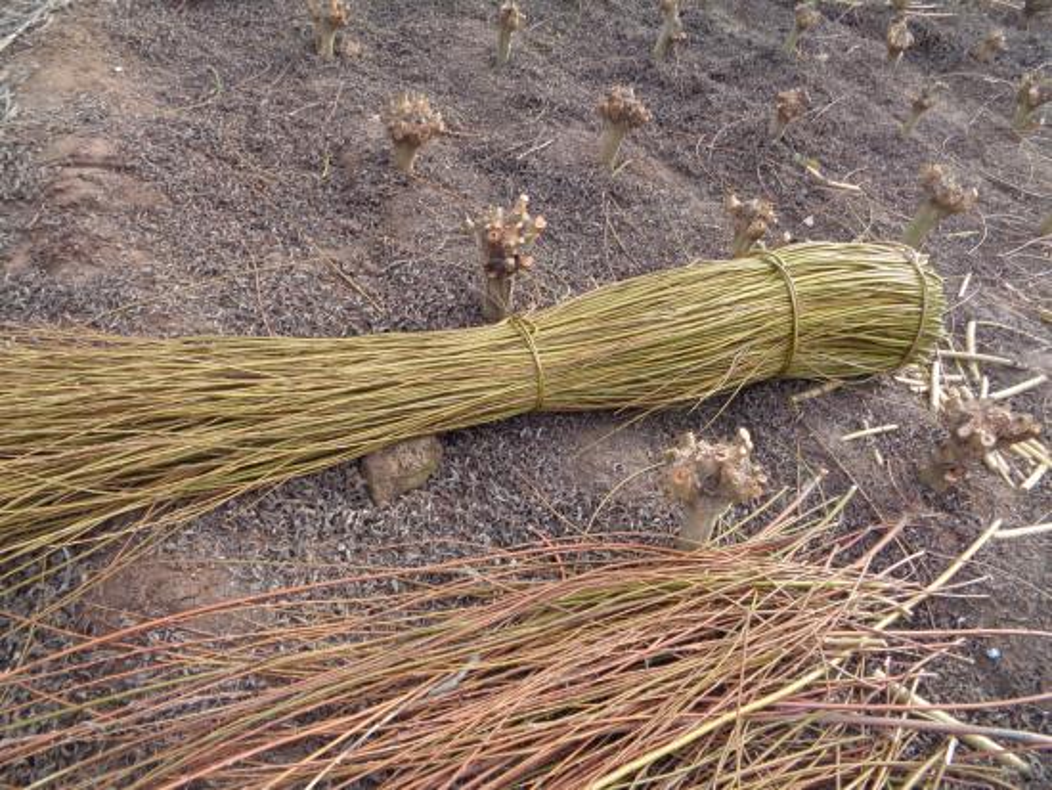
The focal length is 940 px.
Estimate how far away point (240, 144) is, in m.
2.555
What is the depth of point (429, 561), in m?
1.815
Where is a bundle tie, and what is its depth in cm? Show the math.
Position in the image: (792, 305)
Endpoints: (777, 253), (787, 373)
Span in pixels = sqrt((787 - 777)^2 + (373 - 253)^2) = 120 px
True span ≈ 27.0 cm
Depth = focal length * true span / span in pixels = 940 * 27.0 / 120 = 211.5 cm
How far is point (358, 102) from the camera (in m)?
2.800
